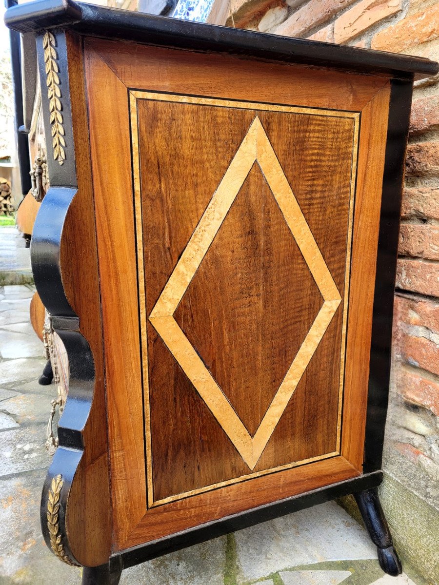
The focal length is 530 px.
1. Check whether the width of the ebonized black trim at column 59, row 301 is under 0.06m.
yes
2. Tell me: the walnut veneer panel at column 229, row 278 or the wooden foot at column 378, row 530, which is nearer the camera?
The walnut veneer panel is nearer the lens.
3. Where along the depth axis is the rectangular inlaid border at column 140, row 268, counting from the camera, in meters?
Estimated at 0.697m.
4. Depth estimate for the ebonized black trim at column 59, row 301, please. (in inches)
The depth is 25.4in.
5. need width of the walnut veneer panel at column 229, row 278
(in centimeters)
38.4cm wide.
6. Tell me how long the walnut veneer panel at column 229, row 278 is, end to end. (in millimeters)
Looks like 649mm.
